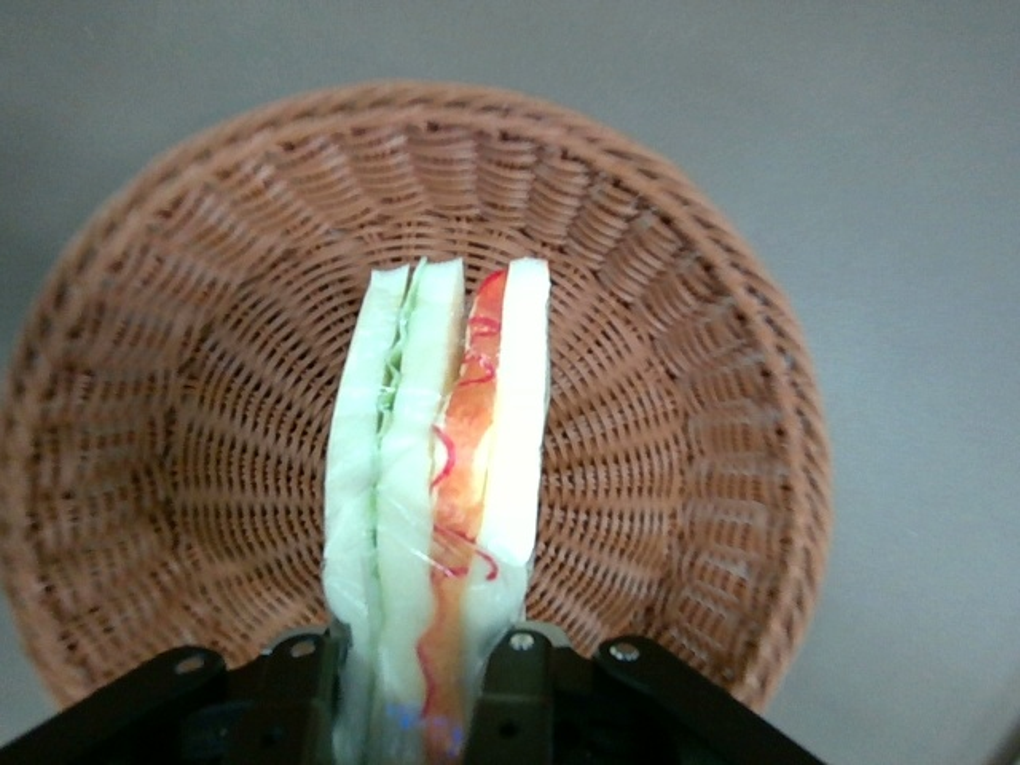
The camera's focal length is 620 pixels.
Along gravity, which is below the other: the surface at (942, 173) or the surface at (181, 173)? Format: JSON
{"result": "surface at (942, 173)"}

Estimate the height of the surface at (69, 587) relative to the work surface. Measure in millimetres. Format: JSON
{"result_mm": 45}

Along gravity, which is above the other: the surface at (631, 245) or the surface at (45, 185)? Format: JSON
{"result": "surface at (631, 245)"}

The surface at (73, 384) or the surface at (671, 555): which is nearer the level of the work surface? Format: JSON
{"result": "surface at (671, 555)"}

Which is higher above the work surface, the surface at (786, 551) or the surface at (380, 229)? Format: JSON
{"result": "surface at (786, 551)"}

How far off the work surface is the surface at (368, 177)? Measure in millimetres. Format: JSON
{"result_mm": 35}

